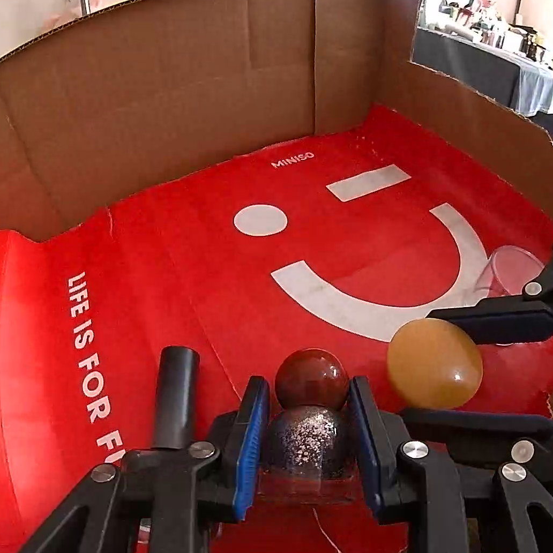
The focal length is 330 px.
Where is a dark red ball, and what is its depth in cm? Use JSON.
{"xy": [310, 377], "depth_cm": 10.5}
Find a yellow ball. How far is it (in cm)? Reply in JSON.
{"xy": [432, 360], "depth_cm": 11.0}
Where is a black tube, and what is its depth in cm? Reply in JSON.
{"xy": [179, 363], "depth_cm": 11.9}
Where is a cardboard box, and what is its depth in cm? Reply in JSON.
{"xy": [152, 89], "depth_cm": 15.8}
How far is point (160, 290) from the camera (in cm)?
15.8
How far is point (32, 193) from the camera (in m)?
0.154
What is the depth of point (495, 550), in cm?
4.8
